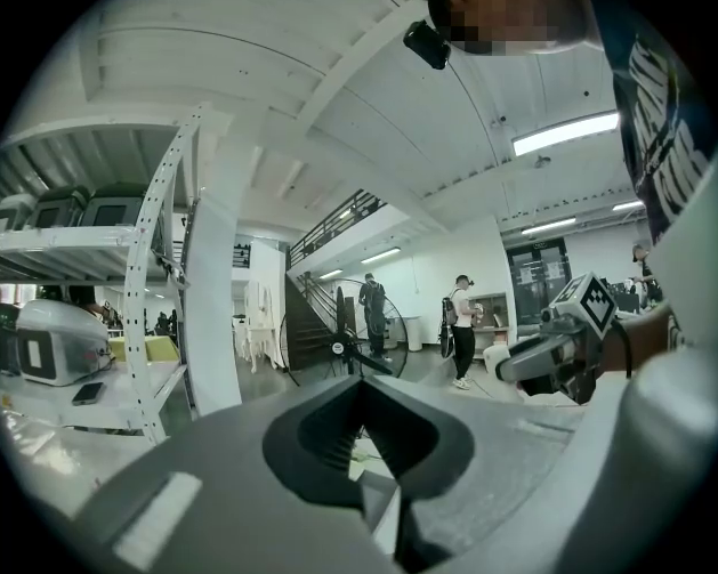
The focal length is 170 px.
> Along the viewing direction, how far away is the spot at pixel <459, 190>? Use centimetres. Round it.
It's roughly 198 centimetres from the lens.
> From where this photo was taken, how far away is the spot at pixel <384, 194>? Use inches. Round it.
That's 76 inches.
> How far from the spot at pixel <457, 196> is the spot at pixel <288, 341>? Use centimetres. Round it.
Somewhere around 357 centimetres.
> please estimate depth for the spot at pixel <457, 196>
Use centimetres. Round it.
Roughly 208 centimetres.
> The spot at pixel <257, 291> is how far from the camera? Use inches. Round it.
About 142 inches from the camera.
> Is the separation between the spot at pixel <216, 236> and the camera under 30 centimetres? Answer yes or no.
no
